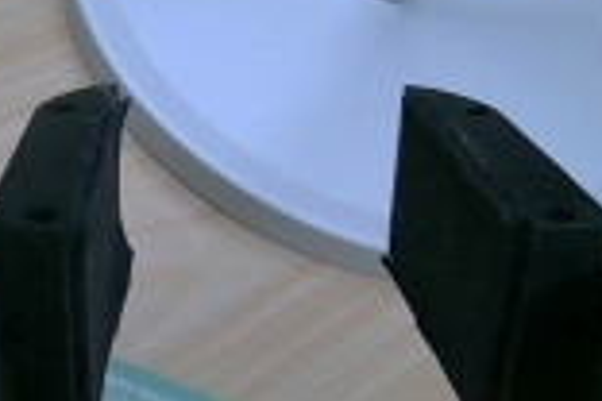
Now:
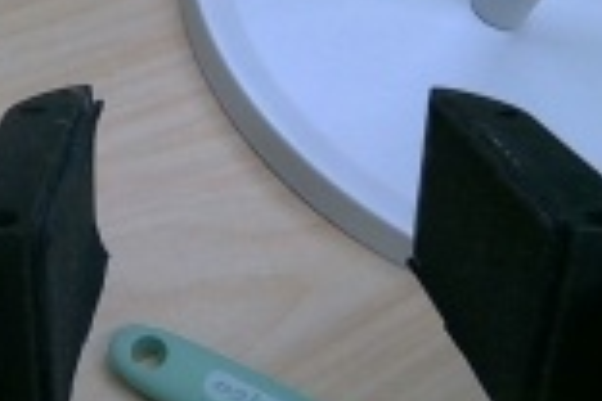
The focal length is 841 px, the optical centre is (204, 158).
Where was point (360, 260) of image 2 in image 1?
[249, 246]
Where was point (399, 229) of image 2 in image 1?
[287, 213]
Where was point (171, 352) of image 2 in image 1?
hidden
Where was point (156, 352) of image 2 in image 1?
hidden
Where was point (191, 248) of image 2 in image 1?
hidden
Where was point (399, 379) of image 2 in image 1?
[288, 363]
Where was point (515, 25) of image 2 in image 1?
out of view
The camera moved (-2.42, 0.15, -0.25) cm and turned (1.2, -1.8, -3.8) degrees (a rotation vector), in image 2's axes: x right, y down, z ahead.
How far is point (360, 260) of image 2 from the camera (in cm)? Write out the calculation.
Same point in image 1: (249, 246)
Lens distortion: small
Corrected for the turn = (249, 246) rotated by (-1.2, 1.8, 3.8) degrees = (269, 268)
Parallax in x = 269 - 360 = -91 px
Pixels from centre = 269 - 204 = 65 px
Depth = (focal length × move right - pixels from centre × move ahead) / parallax = (841 × (-2.42) - 65 × (-0.25)) / (-91) = (-2035.22 - (-16.25)) / (-91) = -2018.97 / (-91) = 22.2 cm
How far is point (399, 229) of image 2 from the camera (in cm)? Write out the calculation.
Same point in image 1: (287, 213)
Lens distortion: small
Corrected for the turn = (287, 213) rotated by (-1.2, 1.8, 3.8) degrees = (309, 237)
Parallax in x = 309 - 399 = -90 px
Pixels from centre = 309 - 204 = 105 px
Depth = (focal length × move right - pixels from centre × move ahead) / parallax = (841 × (-2.42) - 105 × (-0.25)) / (-90) = (-2035.22 - (-26.25)) / (-90) = -2008.97 / (-90) = 22.3 cm
